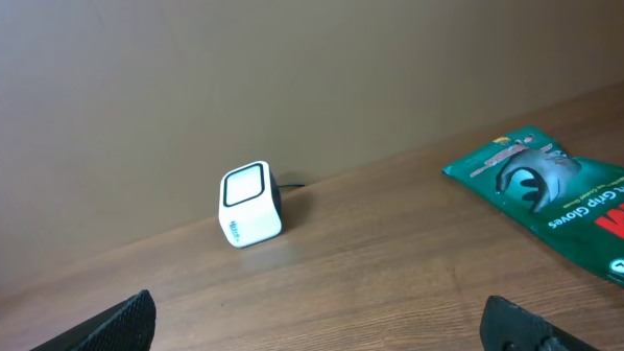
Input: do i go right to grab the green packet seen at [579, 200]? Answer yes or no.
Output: yes
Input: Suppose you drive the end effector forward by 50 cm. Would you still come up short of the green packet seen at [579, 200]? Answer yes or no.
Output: no
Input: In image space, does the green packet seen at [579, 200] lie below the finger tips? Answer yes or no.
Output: no
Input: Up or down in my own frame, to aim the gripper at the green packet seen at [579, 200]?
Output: down
